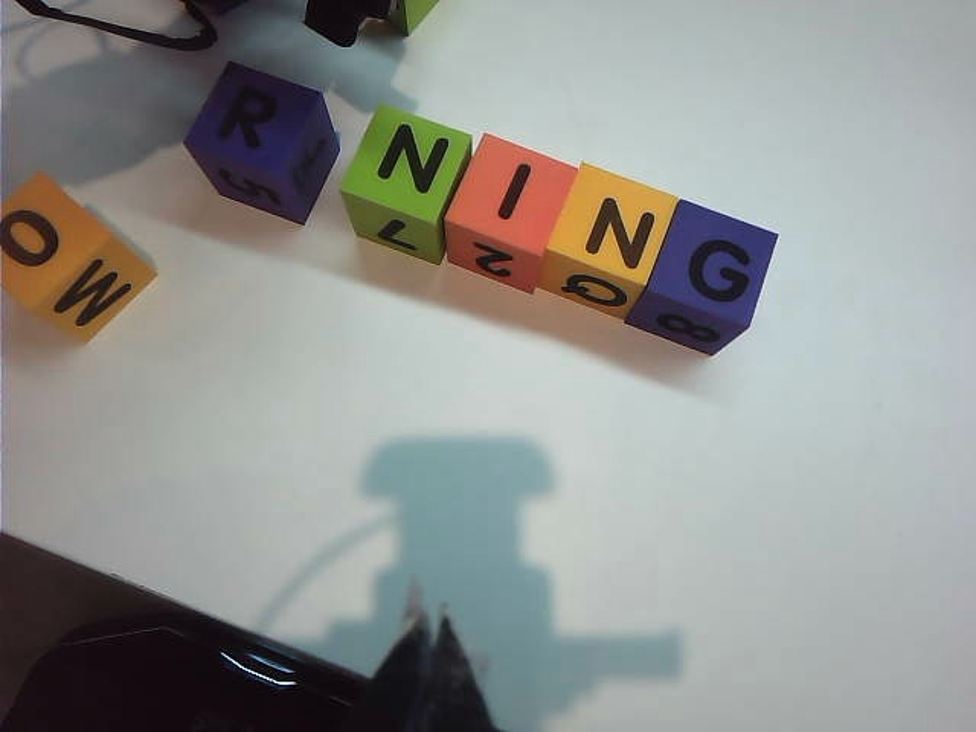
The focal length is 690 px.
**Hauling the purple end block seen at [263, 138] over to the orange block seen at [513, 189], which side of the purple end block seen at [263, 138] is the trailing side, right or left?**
left

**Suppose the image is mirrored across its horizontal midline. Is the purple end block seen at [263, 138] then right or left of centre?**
left

